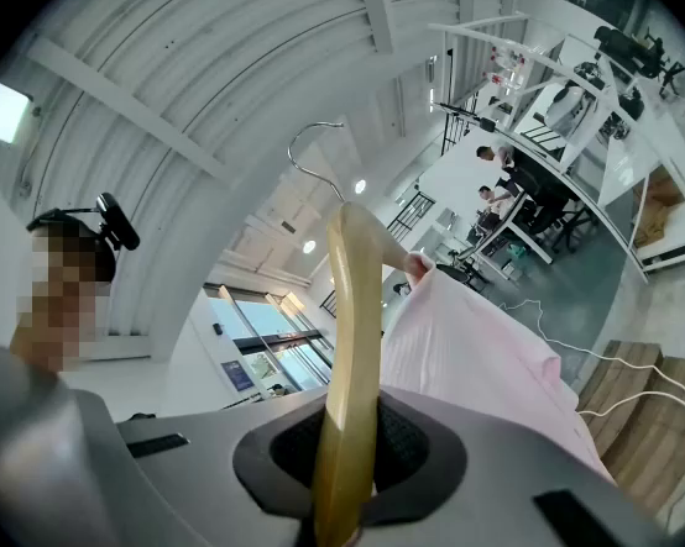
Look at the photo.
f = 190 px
Q: how far is the spot at pixel column 261, row 395 from the spot at pixel column 216, row 273 in real life
A: 10.5 feet
B: 3.4 feet
C: 7.2 feet
D: 4.9 feet
A: A
Q: For this image, determine the depth of the spot at pixel column 231, row 189.
A: 4.1 feet
B: 8.8 feet
A: A
Q: Tell me the distance between the spot at pixel column 219, row 229 and the spot at pixel column 242, row 204.
A: 0.9 feet
B: 1.6 feet
A: A
Q: What distance is the spot at pixel column 221, row 211 from the camera at?
A: 4.2 feet
B: 8.8 feet
A: A
Q: What's the camera depth reading for the spot at pixel column 261, row 395?
A: 10.6 feet
B: 18.2 feet
C: 6.2 feet
A: C
Q: Let me know the depth of the spot at pixel column 242, row 204.
A: 2.4 feet
B: 4.4 feet
C: 0.7 feet
D: 1.3 feet
A: B
